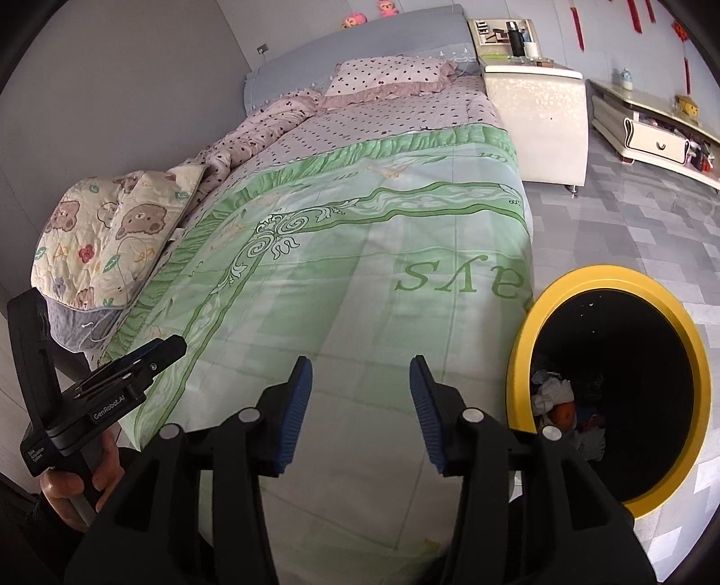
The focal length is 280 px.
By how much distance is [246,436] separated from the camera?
0.068 metres

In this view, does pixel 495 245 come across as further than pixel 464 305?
Yes

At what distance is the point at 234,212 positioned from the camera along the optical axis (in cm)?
77.8

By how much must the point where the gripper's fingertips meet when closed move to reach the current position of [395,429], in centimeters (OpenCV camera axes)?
(3.1, 9.1, 10.5)

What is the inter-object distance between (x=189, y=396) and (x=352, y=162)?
684 mm

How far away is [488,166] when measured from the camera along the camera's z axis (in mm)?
464

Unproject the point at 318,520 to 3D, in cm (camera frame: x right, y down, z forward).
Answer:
(-4.0, 21.4, 19.0)

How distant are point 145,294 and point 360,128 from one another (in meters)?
1.026

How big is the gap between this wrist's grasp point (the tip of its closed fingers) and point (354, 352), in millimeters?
180

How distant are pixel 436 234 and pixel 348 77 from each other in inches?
62.96

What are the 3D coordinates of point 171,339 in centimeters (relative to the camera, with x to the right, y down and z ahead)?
(-15.0, 3.8, 17.9)

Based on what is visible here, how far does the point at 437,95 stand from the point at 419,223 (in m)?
1.101

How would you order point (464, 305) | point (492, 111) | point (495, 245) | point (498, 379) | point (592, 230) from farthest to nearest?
point (592, 230) > point (492, 111) > point (495, 245) > point (464, 305) > point (498, 379)

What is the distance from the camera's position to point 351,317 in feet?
1.127

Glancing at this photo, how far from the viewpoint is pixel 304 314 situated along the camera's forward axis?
14.88 inches

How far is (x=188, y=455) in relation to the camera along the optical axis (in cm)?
6.0

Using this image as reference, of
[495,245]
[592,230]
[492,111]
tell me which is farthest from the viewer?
[592,230]

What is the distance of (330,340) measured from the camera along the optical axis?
0.331 m

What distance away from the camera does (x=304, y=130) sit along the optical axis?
1.266 meters

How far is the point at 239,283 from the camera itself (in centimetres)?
49.9

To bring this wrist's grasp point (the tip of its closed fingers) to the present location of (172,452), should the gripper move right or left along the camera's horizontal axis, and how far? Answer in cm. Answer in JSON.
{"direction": "left", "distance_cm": 5.5}

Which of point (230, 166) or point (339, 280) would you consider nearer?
point (339, 280)

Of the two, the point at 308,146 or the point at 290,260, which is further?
the point at 308,146

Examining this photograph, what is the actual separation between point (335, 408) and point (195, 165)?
51.96 inches

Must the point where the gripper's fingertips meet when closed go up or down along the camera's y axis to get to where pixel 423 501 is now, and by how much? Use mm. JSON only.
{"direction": "down", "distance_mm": 142}

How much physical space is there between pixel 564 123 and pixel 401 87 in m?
0.888

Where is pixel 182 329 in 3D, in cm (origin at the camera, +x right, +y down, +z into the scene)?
(-35.7, 7.4, 46.5)
